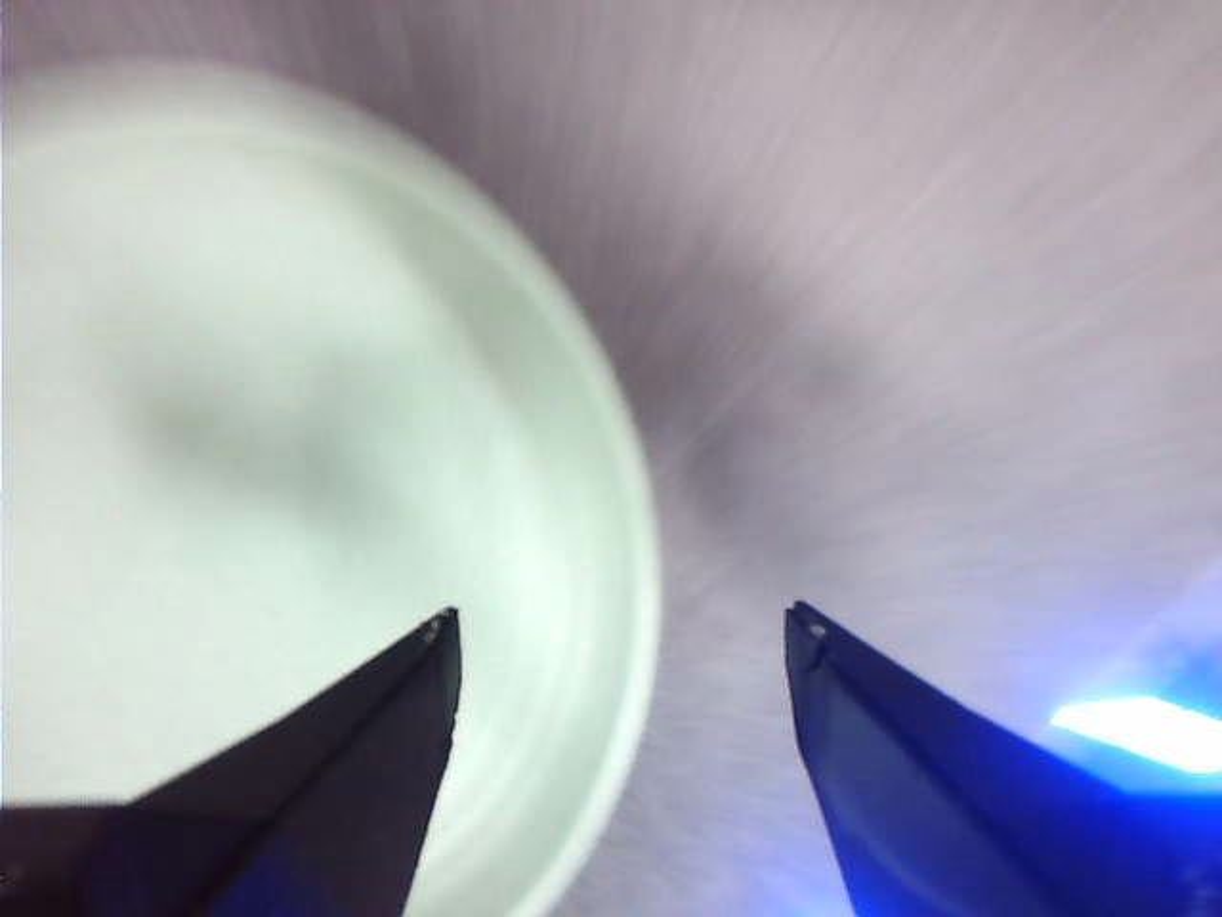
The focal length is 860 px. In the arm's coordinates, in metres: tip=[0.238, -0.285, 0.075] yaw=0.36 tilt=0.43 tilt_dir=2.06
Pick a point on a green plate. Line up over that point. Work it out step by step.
Green plate: at (287, 480)
Going straight down, the gripper lands at: (639, 603)
Gap right in the picture ~ -0.079 m
Gap up in the picture ~ 0.026 m
Picture right, in the arm's axes = (cos(yaw), sin(yaw)) = (cos(0.36), sin(0.36)) = (0.936, 0.352)
Picture up, in the arm's axes = (-sin(yaw), cos(yaw)) = (-0.352, 0.936)
Move = gap right * picture right + gap up * picture up = -0.079 * (0.936, 0.352) + 0.026 * (-0.352, 0.936) = (-0.083, -0.003) m
Goal = tip + move = (0.238, -0.285) + (-0.083, -0.003) = (0.155, -0.288) m
Distance to move = sqrt((-0.083)**2 + (-0.003)**2) = 0.083 m
Lined up to begin with (within 0.02 m)? 0.083 >= 0.02, so no
